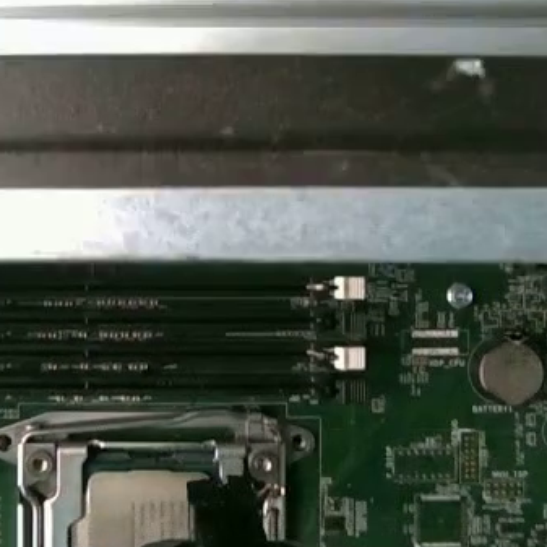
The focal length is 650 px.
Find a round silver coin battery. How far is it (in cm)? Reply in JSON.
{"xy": [507, 370], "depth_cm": 20.0}
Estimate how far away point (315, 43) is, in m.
0.236
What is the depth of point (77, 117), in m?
0.057
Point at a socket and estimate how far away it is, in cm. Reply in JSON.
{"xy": [137, 469], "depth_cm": 19.7}
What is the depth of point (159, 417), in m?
0.203
